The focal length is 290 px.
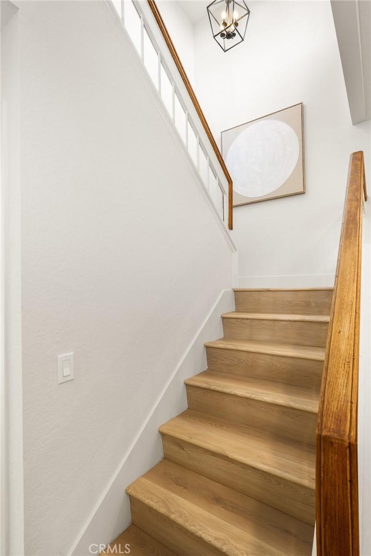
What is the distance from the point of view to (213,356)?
2080 mm

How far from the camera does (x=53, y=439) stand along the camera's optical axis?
1.18m

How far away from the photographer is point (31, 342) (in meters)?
1.11

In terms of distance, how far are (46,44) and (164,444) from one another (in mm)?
2017

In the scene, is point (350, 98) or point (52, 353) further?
point (350, 98)

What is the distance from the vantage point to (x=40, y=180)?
3.81 feet

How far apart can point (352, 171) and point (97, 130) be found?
135 cm

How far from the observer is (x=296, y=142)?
299 cm

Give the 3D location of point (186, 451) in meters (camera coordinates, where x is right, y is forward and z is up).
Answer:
(0.01, 1.57, -0.93)

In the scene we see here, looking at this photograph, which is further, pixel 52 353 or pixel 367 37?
pixel 367 37

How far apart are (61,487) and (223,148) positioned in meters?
3.43

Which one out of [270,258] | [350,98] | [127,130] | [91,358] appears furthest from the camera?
[270,258]

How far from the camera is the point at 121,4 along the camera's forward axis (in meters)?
1.65

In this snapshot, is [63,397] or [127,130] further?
[127,130]

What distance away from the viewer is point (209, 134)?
2.48 metres

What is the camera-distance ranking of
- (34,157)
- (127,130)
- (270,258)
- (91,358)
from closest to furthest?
(34,157), (91,358), (127,130), (270,258)

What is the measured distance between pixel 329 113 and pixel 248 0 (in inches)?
68.3

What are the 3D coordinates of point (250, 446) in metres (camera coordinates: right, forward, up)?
(0.32, 1.45, -0.83)

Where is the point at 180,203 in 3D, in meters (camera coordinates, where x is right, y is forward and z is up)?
(-0.03, 2.02, 0.51)

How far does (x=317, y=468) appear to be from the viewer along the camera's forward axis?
542mm

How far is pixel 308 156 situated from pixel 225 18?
4.55ft

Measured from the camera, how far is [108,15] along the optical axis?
1501 mm

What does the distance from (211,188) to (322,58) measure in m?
1.66
